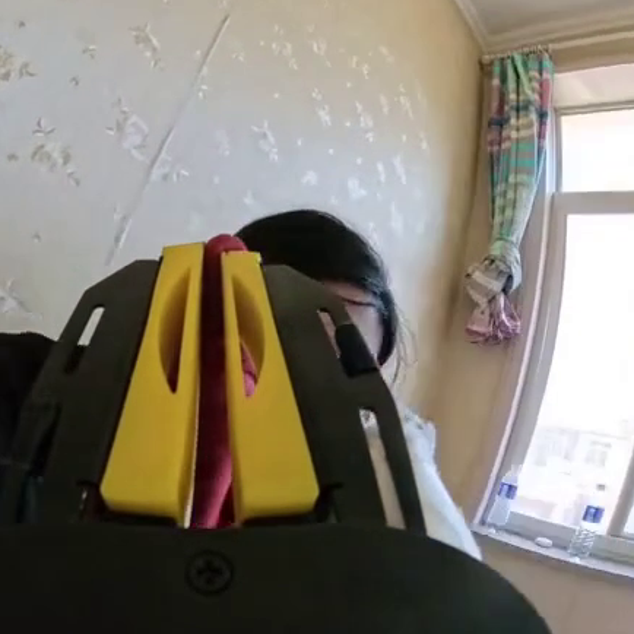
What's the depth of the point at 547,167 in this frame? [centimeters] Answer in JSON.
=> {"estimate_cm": 160.0}
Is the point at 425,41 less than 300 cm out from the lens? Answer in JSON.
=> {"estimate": true}
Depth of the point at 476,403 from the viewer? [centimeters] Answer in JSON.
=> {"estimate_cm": 158.5}
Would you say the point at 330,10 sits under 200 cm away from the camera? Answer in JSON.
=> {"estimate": true}
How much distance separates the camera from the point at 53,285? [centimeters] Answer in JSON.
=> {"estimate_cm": 49.6}
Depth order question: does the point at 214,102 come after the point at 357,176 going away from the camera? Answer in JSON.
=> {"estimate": false}
